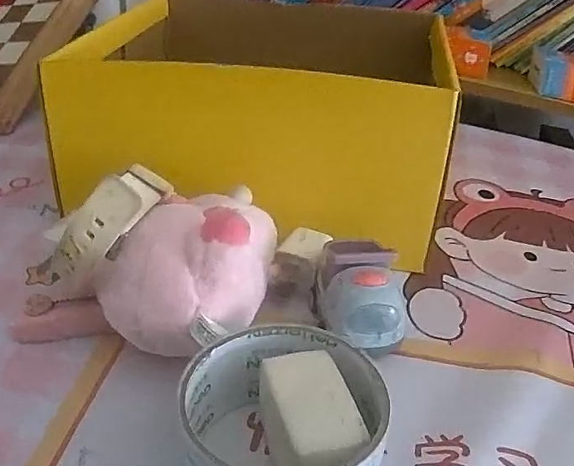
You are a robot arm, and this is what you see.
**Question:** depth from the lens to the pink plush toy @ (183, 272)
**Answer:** 25.7 cm

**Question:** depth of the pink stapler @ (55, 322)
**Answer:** 30.3 cm

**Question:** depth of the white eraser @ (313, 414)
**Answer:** 22.4 cm

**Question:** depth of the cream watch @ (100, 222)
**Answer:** 25.7 cm

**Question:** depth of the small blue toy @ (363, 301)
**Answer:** 28.9 cm

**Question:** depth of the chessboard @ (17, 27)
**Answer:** 55.5 cm

